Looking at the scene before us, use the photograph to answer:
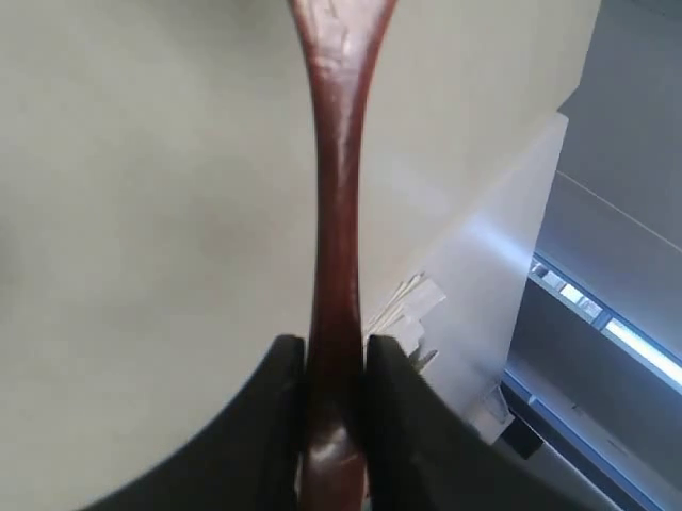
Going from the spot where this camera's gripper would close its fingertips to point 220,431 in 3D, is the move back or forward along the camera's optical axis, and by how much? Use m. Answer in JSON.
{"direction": "back", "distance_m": 0.043}

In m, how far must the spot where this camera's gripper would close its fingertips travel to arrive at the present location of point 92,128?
0.132

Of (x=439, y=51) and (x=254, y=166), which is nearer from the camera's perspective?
(x=254, y=166)

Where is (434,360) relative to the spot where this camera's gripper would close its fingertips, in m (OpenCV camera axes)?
(0.157, 0.176, 0.747)

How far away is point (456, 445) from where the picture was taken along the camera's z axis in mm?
75

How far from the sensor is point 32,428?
0.268 meters

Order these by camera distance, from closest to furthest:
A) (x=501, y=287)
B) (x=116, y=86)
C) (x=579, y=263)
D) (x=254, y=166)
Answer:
1. (x=116, y=86)
2. (x=254, y=166)
3. (x=501, y=287)
4. (x=579, y=263)

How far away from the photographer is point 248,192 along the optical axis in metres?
0.272

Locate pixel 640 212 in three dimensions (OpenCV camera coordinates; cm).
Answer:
(73.2, -5.4, 128.9)

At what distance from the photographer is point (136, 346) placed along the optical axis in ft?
0.944

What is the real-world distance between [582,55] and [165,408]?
0.459 m

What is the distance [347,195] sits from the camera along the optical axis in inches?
3.96

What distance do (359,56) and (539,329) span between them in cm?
247.3

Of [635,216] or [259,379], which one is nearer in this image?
[259,379]

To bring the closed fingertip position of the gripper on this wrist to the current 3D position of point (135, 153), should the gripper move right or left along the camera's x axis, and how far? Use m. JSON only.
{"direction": "left", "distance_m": 0.080}

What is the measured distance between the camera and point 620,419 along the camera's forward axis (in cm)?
246.1

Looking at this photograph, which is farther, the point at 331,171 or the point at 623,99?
the point at 623,99

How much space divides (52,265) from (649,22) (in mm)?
912

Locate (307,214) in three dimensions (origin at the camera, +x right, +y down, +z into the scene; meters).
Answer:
(-0.020, -0.012, 0.326)

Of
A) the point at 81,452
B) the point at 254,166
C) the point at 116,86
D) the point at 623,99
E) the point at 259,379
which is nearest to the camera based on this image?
the point at 259,379

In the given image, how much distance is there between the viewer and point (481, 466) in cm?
6.9

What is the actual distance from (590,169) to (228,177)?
1248 mm

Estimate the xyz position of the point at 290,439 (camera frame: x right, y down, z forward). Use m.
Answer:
(-0.008, 0.034, 0.088)

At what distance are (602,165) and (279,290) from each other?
1129 millimetres

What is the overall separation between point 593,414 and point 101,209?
300.6 centimetres

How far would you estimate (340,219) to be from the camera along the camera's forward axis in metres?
0.101

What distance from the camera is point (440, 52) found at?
0.319 metres
